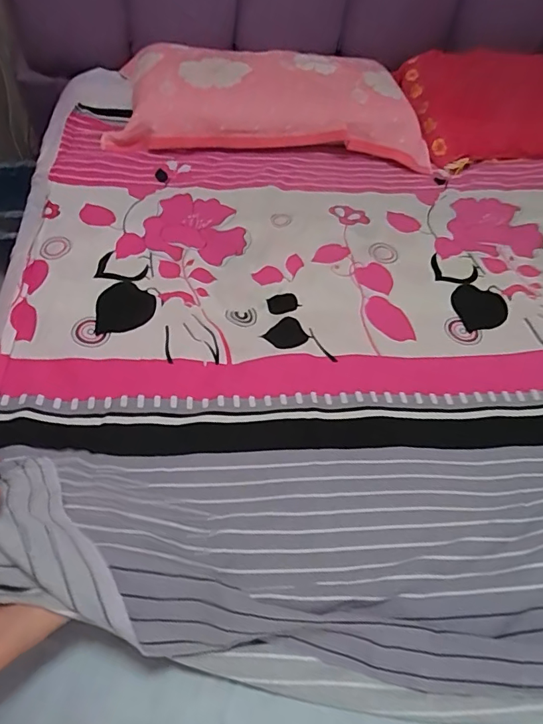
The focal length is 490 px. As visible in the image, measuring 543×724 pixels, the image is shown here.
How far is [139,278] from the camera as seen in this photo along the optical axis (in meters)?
0.802

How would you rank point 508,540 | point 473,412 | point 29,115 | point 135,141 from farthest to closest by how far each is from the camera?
point 29,115
point 135,141
point 473,412
point 508,540

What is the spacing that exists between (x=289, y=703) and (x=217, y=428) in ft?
1.010

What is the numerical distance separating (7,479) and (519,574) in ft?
1.811

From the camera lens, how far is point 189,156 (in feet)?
3.254

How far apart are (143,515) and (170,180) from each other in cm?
69.1

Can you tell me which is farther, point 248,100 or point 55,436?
point 248,100

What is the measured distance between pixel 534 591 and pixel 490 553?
0.054 m

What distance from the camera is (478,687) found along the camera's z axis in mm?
499

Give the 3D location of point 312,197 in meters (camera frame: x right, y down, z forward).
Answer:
(0.084, -0.342, 0.994)

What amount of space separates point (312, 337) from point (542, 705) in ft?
1.643

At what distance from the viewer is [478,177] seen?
1094 millimetres

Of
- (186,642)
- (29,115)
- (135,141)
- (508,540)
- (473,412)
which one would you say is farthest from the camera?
(29,115)

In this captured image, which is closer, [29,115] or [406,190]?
[406,190]

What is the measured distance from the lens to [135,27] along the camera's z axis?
3.689 ft

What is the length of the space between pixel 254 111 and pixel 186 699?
989 mm

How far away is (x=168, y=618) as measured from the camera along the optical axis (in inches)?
17.87

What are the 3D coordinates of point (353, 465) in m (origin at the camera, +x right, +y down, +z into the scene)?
(0.106, 0.133, 0.644)

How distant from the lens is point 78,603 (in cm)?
42.0

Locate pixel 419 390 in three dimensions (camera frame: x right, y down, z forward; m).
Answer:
(0.217, 0.041, 0.728)

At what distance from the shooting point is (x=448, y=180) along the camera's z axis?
108.7 centimetres

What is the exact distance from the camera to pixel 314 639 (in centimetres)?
50.2

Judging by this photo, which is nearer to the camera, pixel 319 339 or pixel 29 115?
pixel 319 339
